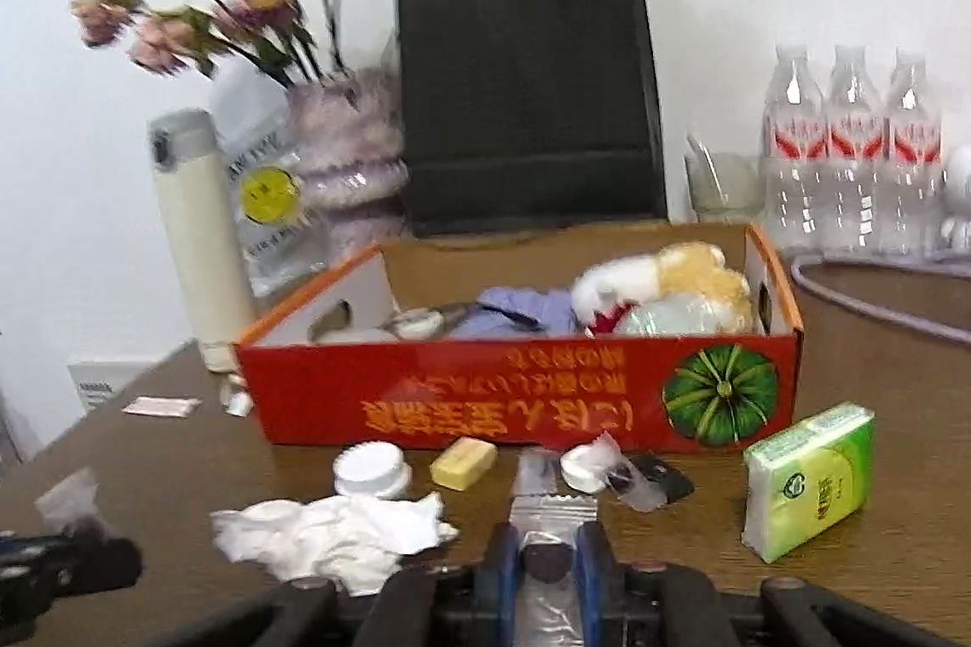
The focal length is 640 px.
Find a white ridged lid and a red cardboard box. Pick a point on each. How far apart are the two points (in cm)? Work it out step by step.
White ridged lid: pixel (372, 470), depth ≈ 32.4 cm
Red cardboard box: pixel (519, 405), depth ≈ 33.5 cm
Offset across the image ≈ 8.5 cm
Depth offset = 33.5 - 32.4 = 1.1 cm
Total distance = √(offset across the image² + depth offset²) = √(8.5² + 1.1²) = 8.6 cm
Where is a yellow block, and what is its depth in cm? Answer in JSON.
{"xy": [464, 462], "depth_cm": 33.0}
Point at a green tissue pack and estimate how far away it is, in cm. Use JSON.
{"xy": [813, 482], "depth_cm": 24.2}
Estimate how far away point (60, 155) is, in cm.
86.1
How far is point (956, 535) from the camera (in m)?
0.244
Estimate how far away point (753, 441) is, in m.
0.319
